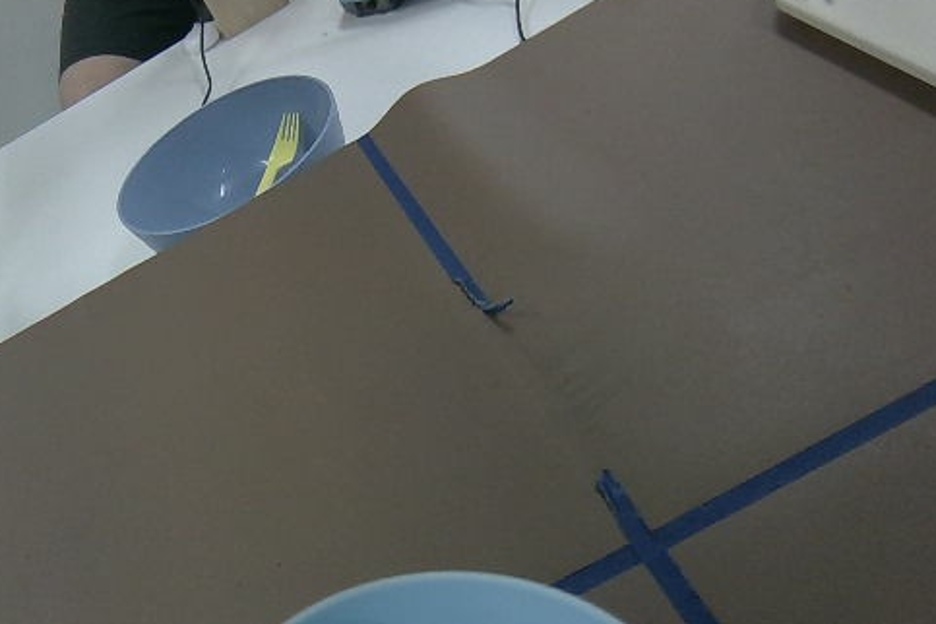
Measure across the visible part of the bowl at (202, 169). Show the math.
Real size ~ 19.4 cm
Opposite edges: (121, 216), (331, 92)
Size in the image = sqrt((331 - 121)**2 + (216 - 92)**2) = 244 px
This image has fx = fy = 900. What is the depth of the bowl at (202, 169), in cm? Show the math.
Distance from the camera = focal length * real size / size in the image = 900 * 19.4 / 244 = 71.6 cm
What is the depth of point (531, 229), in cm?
49.2
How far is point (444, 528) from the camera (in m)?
0.389
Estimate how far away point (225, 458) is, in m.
0.475
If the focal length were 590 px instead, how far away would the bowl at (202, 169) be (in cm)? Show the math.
Distance from the camera = focal length * real size / size in the image = 590 * 19.4 / 244 = 46.9 cm
